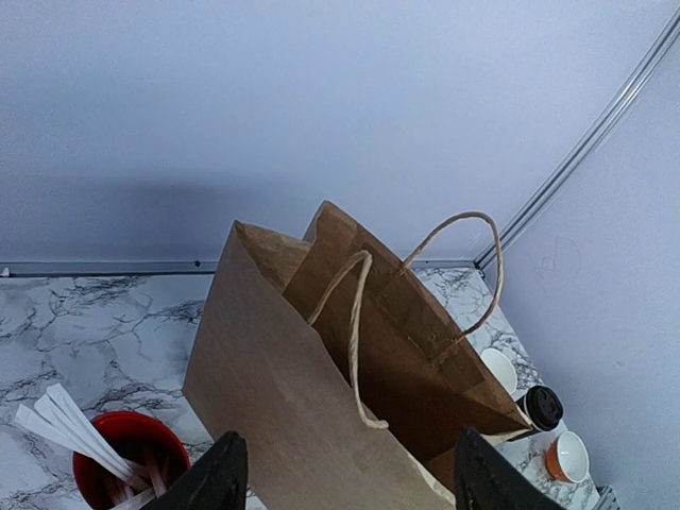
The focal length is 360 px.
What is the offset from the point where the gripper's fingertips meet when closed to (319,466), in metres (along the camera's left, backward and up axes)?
(0.021, -0.143, -0.099)

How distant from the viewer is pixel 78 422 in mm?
208

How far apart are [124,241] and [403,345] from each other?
451mm

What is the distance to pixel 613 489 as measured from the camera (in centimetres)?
59.9

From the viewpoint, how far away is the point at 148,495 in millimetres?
238

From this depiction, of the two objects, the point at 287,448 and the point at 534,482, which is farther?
the point at 534,482

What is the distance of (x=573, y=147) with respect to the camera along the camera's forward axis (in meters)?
0.72

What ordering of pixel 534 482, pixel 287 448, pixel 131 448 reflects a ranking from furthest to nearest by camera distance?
pixel 534 482 → pixel 131 448 → pixel 287 448

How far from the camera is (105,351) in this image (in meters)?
0.41

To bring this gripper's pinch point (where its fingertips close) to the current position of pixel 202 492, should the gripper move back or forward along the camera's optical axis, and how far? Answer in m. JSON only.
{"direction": "back", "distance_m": 0.030}

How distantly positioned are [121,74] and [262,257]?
28.1 centimetres

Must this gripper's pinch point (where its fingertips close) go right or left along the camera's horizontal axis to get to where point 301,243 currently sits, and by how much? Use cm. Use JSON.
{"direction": "left", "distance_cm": 3.4}

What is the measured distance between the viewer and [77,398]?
0.35 metres

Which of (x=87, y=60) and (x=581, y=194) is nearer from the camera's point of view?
(x=87, y=60)

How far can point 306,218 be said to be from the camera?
613 mm

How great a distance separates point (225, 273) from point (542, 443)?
73.2 centimetres

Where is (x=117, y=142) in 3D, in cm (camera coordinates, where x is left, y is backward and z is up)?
(28.7, -37.0, 14.9)

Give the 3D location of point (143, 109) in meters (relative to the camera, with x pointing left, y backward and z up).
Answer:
(0.241, -0.355, 0.181)

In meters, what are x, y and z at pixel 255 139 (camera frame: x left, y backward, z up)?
(0.122, -0.454, 0.164)

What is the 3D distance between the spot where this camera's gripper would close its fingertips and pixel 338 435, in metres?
0.13

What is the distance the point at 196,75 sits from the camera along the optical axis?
35.0 centimetres

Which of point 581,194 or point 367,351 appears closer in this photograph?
point 367,351

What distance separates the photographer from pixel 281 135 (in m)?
0.46

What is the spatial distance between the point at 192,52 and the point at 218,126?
10.8 centimetres

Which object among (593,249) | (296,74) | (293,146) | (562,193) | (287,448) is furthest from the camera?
(562,193)

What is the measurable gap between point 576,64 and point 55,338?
973 mm

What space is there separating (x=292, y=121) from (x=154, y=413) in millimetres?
426
